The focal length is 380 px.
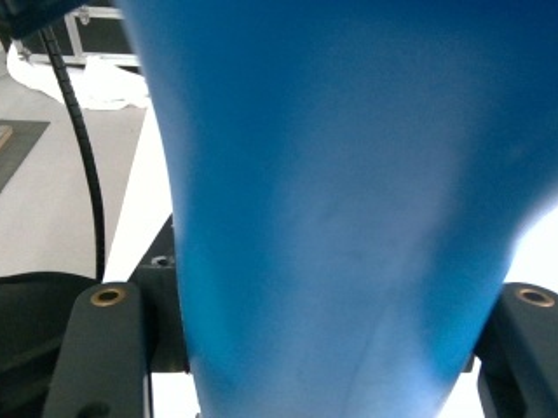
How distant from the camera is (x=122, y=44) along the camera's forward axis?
171.7cm

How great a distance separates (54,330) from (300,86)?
0.38 meters

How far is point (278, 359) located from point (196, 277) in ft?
0.07

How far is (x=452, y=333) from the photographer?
67mm

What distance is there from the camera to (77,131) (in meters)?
0.38

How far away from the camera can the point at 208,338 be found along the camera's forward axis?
2.72 inches

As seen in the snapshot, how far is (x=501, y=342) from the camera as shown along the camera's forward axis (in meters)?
0.07

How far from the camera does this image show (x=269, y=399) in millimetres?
73

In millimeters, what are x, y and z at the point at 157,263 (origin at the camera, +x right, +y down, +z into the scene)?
(-27, 12, 84)

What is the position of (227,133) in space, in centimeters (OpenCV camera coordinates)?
(-0.6, -0.9, 4.5)

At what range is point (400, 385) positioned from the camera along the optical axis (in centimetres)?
7.2

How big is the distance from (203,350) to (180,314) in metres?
0.01

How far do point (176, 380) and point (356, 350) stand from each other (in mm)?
172

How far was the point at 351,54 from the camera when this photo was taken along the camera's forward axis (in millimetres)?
38

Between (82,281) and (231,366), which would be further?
(82,281)

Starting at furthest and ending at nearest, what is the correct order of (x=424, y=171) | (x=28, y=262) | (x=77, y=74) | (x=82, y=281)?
(x=77, y=74)
(x=28, y=262)
(x=82, y=281)
(x=424, y=171)

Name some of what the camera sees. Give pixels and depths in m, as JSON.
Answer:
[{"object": "blue wall", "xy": [346, 216], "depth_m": 0.050}]

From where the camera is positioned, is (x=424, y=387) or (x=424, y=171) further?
(x=424, y=387)
